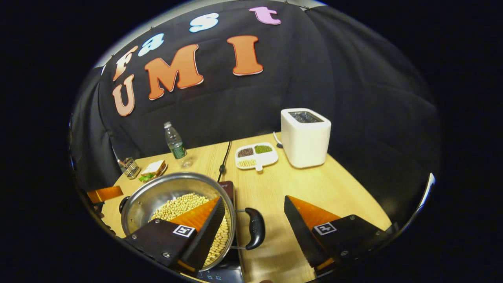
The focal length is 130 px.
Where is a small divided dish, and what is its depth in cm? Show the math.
Location: (257, 154)
Edges: (235, 160), (277, 154)
Span in the image = √((277 - 235)² + (160 - 154)²) = 42 px
Actual span ≈ 15.8 cm
Distance from the camera = focal length · actual span / span in the image = 130 · 15.8 / 42 = 48.9 cm
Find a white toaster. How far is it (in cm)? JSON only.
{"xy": [306, 127], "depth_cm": 29.1}
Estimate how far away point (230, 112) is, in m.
0.655
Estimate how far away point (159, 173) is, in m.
0.445
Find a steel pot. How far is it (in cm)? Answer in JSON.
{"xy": [168, 187], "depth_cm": 25.6}
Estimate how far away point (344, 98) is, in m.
0.582
